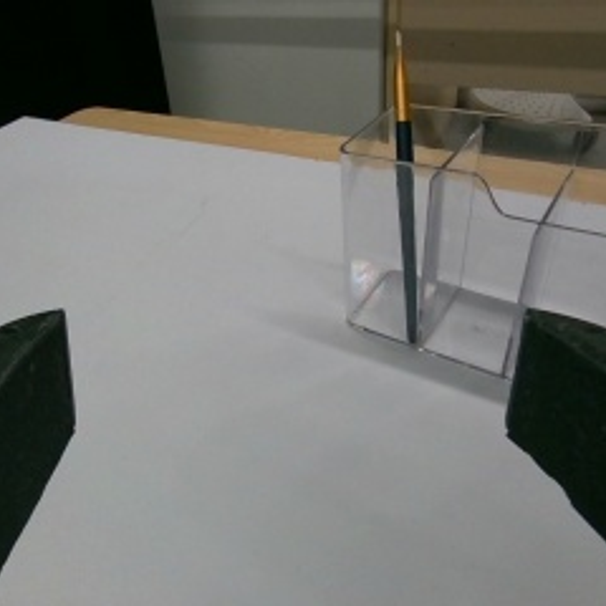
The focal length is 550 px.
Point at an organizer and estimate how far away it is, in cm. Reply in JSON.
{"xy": [503, 238], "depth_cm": 21.2}
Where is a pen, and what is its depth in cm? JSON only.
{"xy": [405, 130], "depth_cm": 25.8}
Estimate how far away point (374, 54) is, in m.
1.40
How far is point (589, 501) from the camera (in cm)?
8.4
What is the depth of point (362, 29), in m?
1.39
